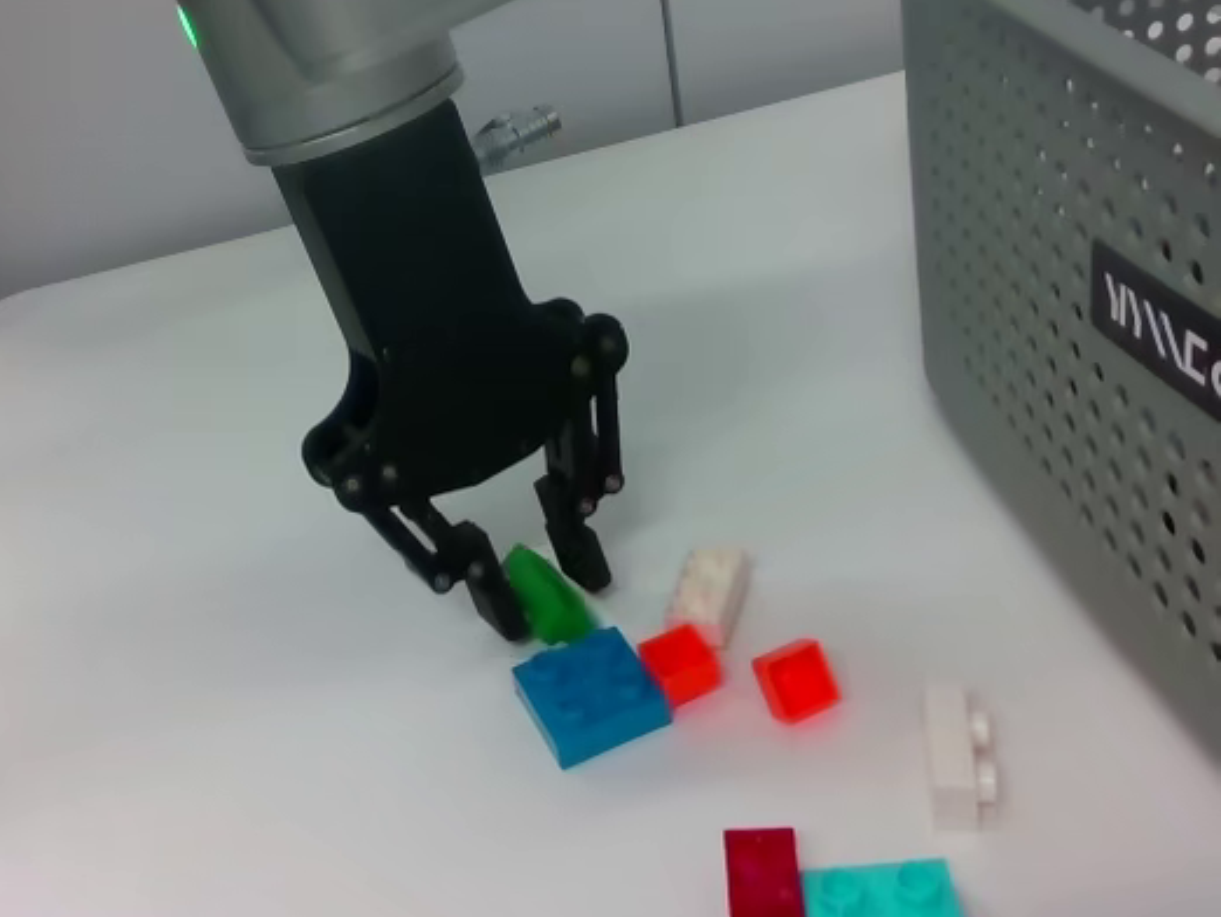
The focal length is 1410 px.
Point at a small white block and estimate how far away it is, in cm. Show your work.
Location: (714, 574)
Edge pixels: (677, 582), (739, 603)
Size in the image = sqrt((739 - 677)^2 + (603 - 582)^2) = 65 px
Physical size ≈ 1.8 cm
Depth = focal length * physical size / size in the image = 1410 * 1.8 / 65 = 39.0 cm
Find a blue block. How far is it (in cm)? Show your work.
Location: (590, 691)
Edge pixels: (533, 720), (644, 671)
Size in the image = sqrt((644 - 533)^2 + (720 - 671)^2) = 121 px
Physical size ≈ 3.1 cm
Depth = focal length * physical size / size in the image = 1410 * 3.1 / 121 = 36.1 cm
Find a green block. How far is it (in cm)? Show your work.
Location: (557, 614)
Edge pixels: (517, 545), (572, 640)
Size in the image = sqrt((572 - 517)^2 + (640 - 545)^2) = 110 px
Physical size ≈ 3.3 cm
Depth = focal length * physical size / size in the image = 1410 * 3.3 / 110 = 42.3 cm
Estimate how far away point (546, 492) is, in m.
0.397
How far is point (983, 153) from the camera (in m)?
0.353
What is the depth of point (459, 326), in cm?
33.9
